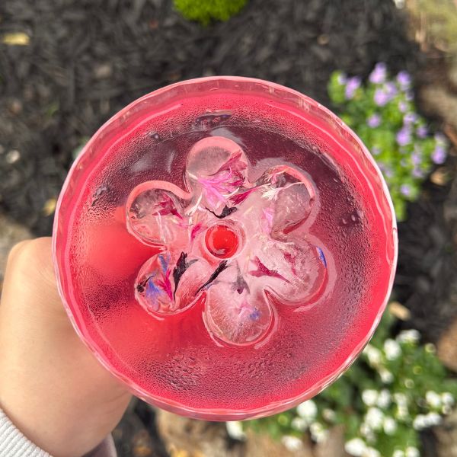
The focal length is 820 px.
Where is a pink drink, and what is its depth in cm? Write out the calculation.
Location: (225, 248)
Edge pixels: (118, 114), (331, 379)
Size in pixels = √((331 - 118)² + (379 - 114)²) = 340 px
Real size ≈ 10.3 cm
Depth = focal length × real size / size in pixels = 820 × 10.3 / 340 = 24.8 cm
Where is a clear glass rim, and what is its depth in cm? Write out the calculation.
Location: (299, 103)
Edge pixels: (223, 76), (226, 417)
Size in pixels = √((226 - 223)² + (417 - 76)²) = 341 px
Real size ≈ 10.2 cm
Depth = focal length × real size / size in pixels = 820 × 10.2 / 341 = 24.5 cm
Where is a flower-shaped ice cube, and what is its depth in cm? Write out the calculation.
Location: (227, 241)
Edge pixels: (142, 183), (312, 301)
Size in pixels = √((312 - 142)² + (301 - 183)²) = 207 px
Real size ≈ 6.3 cm
Depth = focal length × real size / size in pixels = 820 × 6.3 / 207 = 25.0 cm
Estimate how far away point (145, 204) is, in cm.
24.7
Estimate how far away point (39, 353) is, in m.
0.331
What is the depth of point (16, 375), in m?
0.333
